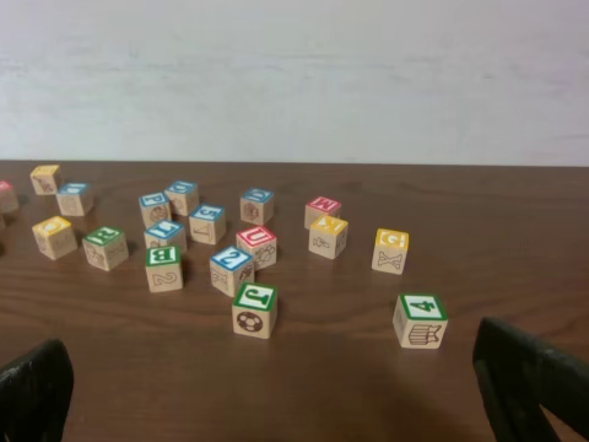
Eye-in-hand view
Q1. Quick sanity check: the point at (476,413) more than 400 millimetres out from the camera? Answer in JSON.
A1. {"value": false}

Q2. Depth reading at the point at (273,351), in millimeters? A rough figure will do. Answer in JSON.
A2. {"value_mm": 309}

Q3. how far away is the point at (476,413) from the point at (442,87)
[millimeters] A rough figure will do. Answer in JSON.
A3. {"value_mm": 443}

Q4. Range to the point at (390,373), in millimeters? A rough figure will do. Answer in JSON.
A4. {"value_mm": 298}

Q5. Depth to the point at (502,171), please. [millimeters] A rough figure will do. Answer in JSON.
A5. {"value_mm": 621}

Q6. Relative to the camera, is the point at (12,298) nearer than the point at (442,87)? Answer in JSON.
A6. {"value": true}

